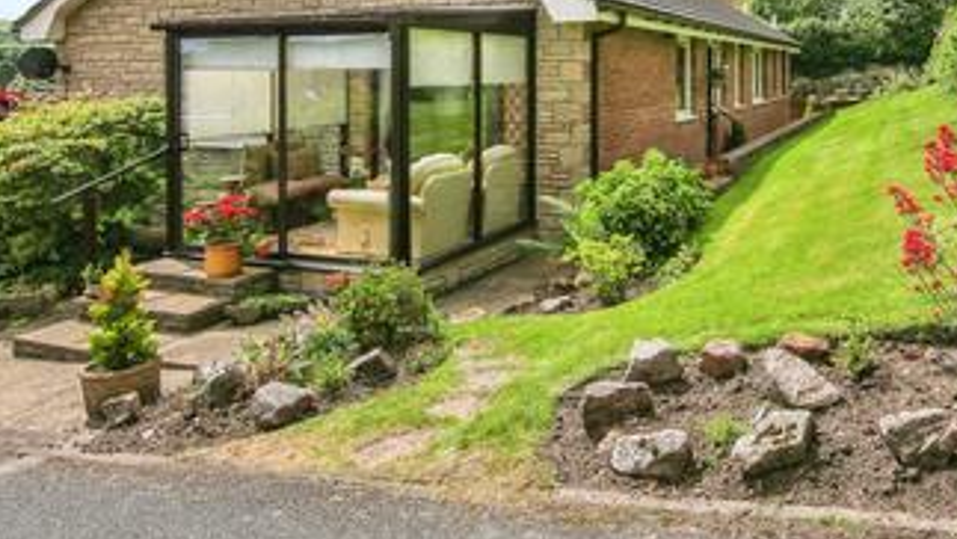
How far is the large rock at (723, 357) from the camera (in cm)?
567.6
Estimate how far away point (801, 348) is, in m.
5.648
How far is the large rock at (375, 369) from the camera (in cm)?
669.9
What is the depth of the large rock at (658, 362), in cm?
567.2
